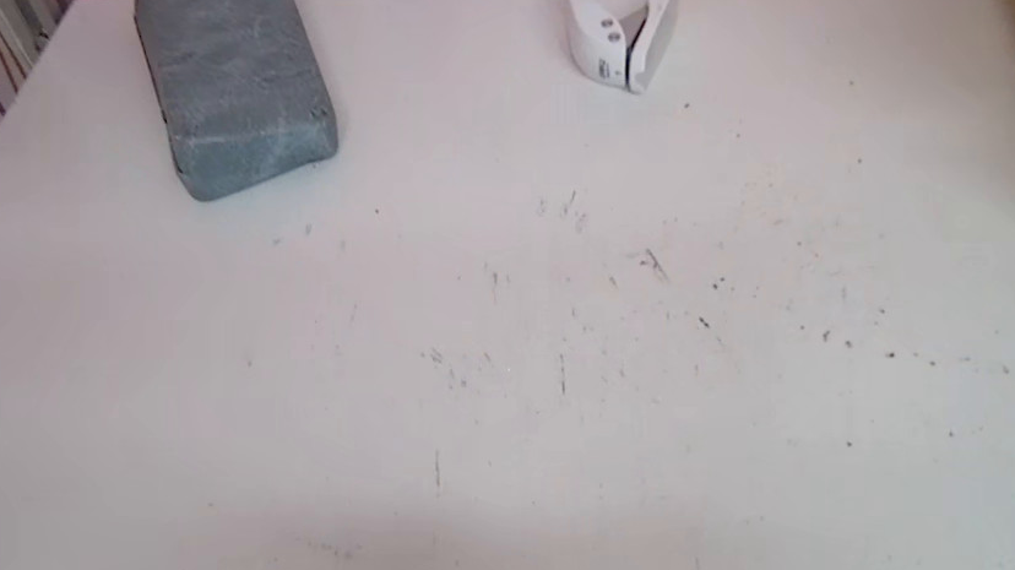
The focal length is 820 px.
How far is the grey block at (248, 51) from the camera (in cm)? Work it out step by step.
True size ≈ 7.0 cm
Edge pixels: (151, 78), (308, 35)
Apparent size = √((308 - 151)² + (78 - 35)²) = 163 px
Depth = focal length · true size / apparent size = 820 · 7.0 / 163 = 35.2 cm
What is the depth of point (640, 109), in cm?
35.3
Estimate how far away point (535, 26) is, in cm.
39.8
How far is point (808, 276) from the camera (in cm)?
28.9
